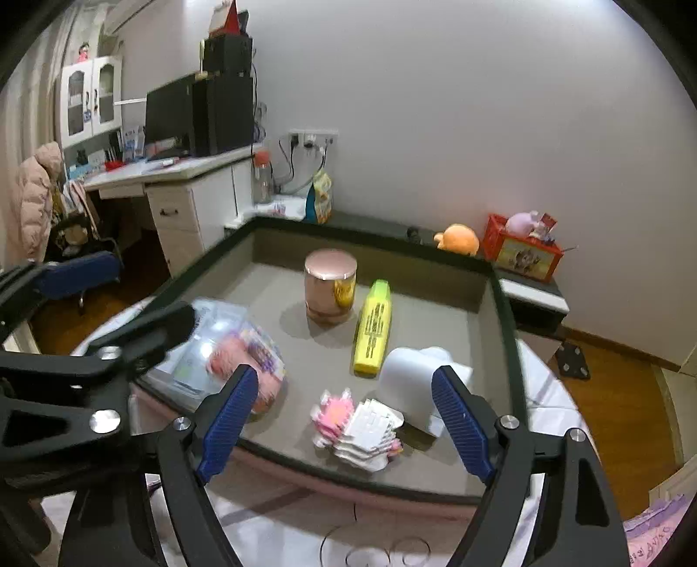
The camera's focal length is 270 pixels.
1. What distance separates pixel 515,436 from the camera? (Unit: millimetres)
62 millimetres
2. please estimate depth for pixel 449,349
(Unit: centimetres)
22.8 centimetres
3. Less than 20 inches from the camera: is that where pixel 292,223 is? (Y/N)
Y
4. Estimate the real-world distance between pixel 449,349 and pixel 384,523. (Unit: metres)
0.158 metres
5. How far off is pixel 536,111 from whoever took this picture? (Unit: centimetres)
67.6 centimetres
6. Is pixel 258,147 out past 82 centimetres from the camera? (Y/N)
Y
